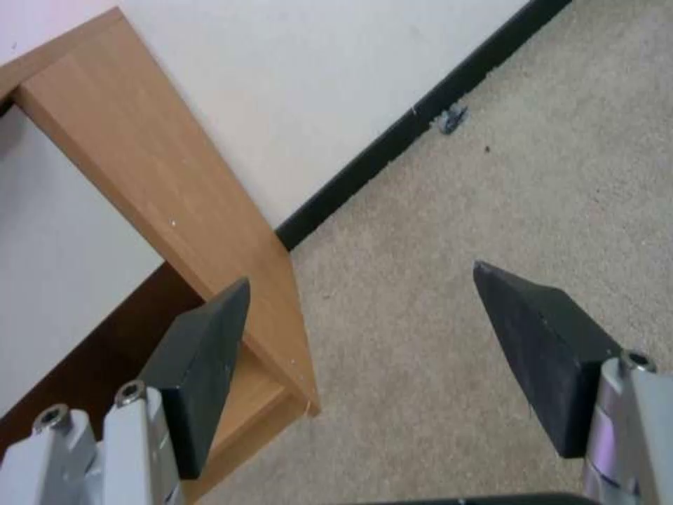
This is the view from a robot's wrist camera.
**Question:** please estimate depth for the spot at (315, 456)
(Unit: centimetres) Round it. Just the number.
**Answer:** 50

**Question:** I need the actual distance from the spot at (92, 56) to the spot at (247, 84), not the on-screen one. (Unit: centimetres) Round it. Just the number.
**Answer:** 27

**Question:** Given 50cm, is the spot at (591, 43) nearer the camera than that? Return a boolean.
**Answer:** false

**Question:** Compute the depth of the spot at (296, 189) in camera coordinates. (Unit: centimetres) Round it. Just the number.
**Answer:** 75

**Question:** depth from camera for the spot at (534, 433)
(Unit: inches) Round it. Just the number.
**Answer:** 15

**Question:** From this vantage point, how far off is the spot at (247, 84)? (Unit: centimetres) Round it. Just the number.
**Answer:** 62

